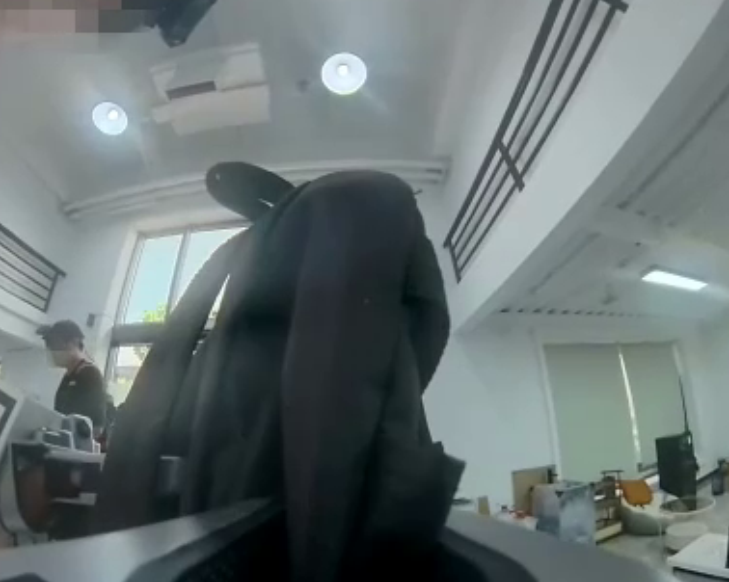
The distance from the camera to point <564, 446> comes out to two hundred seventy-seven centimetres.
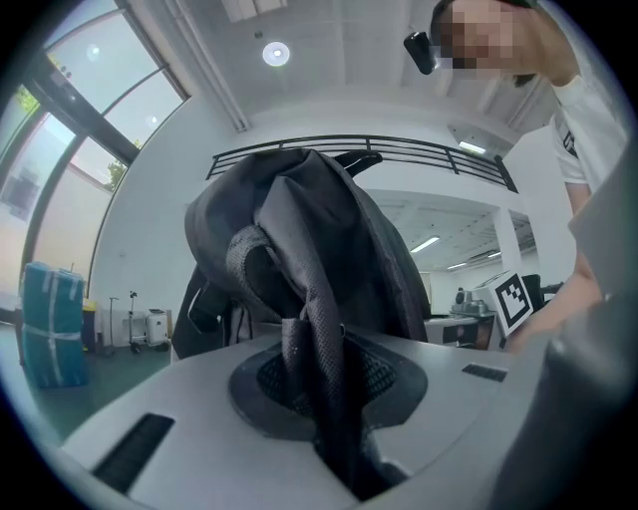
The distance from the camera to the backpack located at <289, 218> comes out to ten centimetres.
